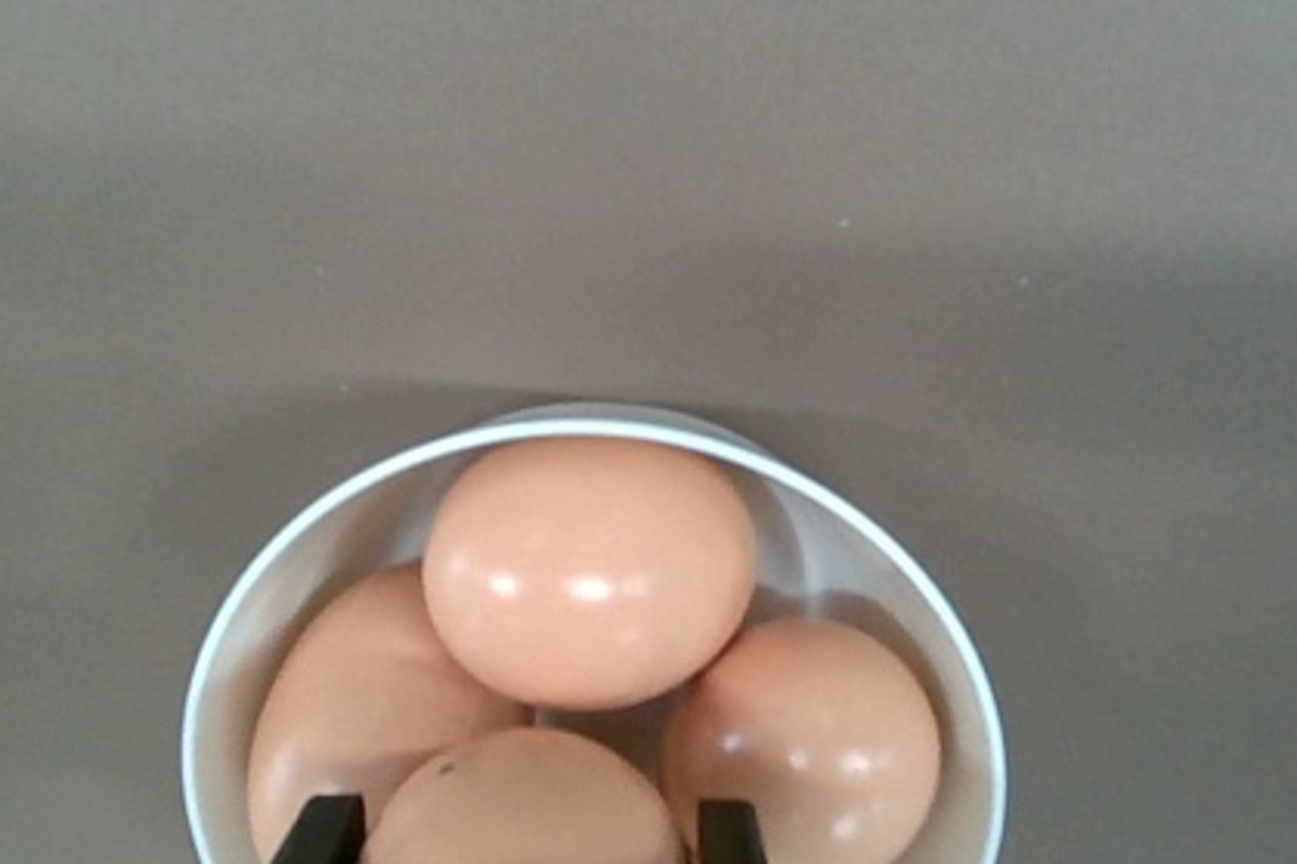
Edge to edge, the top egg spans 5 cm.
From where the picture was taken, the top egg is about 16 cm away.
